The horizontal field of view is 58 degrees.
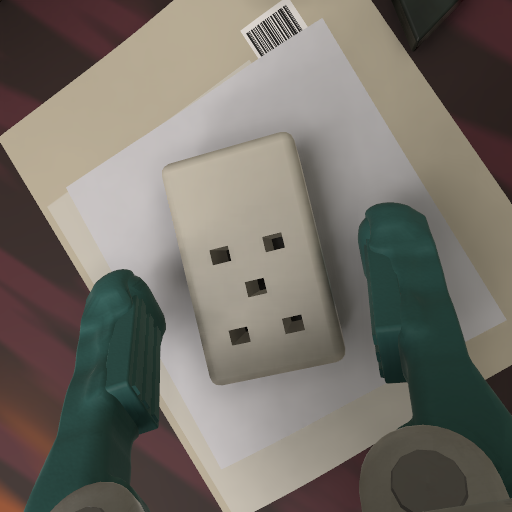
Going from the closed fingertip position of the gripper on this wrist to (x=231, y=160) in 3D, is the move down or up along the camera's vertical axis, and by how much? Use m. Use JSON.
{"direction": "up", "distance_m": 0.029}

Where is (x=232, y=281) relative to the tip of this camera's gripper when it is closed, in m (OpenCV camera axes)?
(-0.006, 0.002, -0.007)

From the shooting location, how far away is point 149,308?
0.120 metres

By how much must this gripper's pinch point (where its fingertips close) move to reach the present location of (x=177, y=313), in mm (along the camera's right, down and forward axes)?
(-25, 14, 24)

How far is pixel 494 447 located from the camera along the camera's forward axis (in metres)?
0.062

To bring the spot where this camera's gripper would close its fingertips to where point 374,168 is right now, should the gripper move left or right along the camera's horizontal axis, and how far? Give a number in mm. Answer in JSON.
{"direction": "right", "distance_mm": 36}

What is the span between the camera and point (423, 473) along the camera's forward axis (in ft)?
0.197

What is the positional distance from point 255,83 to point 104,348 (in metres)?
0.090

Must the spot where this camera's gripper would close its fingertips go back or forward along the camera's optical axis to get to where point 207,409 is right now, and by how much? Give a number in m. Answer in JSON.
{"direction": "forward", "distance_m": 0.023}

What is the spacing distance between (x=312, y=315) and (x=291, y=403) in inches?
1.66

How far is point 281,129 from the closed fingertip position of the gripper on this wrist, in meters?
0.048

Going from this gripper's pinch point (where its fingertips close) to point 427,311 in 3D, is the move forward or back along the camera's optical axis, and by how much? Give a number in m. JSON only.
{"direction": "back", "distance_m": 0.038}

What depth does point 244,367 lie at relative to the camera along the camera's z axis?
0.116m

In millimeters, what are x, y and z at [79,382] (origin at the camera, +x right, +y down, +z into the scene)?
(-38, 27, 97)

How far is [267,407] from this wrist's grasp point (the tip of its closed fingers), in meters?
0.047

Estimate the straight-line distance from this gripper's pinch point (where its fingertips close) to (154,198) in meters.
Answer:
0.047

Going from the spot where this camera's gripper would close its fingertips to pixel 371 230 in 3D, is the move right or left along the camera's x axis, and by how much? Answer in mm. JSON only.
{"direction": "right", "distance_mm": 27}

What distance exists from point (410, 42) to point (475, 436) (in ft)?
0.373

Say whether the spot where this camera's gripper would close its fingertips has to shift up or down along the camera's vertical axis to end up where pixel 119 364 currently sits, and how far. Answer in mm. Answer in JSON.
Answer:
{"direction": "down", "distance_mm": 18}

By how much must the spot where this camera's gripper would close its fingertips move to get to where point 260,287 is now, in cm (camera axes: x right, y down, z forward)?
(0.2, 0.5, 1.2)
